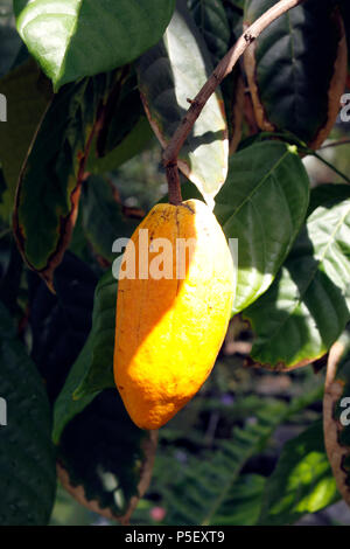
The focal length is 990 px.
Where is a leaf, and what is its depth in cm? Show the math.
Pixel: (56, 174)
Edges: (30, 268), (86, 78)
Size in the image = sqrt((86 - 30)^2 + (268 - 78)^2) = 198 px
Physical size: about 17.6 cm
Distance from the camera = focal length * physical size / size in the image = 990 * 17.6 / 198 = 88.0 cm
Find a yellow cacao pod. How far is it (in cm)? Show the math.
Pixel: (170, 310)
Edges: (149, 426), (191, 200)
Size in the image = sqrt((191 - 149)^2 + (426 - 200)^2) = 230 px
Physical size: about 16.0 cm
Distance from the camera = focal length * physical size / size in the image = 990 * 16.0 / 230 = 68.9 cm
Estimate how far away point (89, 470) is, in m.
1.027
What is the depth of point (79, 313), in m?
1.110
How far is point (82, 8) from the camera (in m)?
0.688
